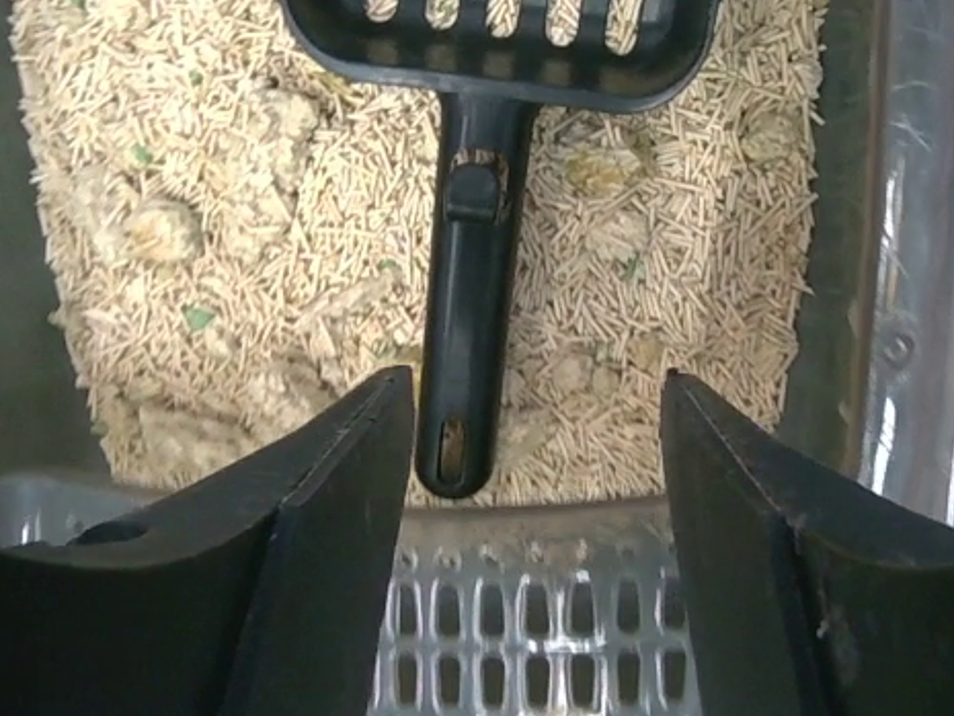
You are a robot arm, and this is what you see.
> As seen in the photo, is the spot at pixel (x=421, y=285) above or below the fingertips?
above
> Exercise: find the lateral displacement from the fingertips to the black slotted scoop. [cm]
left: 1.1 centimetres
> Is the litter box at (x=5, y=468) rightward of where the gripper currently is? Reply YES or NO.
NO
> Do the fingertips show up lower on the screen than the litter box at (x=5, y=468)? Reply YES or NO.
NO
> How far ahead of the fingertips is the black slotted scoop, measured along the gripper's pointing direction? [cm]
8.1 centimetres
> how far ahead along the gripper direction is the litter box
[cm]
1.5 centimetres
